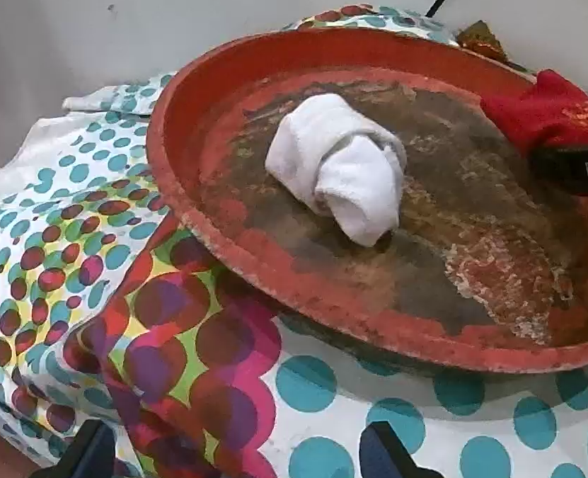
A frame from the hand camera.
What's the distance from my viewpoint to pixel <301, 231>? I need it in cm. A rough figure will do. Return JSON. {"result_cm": 22}
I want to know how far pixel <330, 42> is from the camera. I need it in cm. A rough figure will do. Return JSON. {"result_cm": 36}
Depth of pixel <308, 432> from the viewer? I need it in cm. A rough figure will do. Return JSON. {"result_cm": 15}
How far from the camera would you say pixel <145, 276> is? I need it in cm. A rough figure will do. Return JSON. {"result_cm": 20}
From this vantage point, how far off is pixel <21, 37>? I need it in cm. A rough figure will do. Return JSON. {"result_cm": 63}
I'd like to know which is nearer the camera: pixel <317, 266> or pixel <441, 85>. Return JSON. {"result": "pixel <317, 266>"}
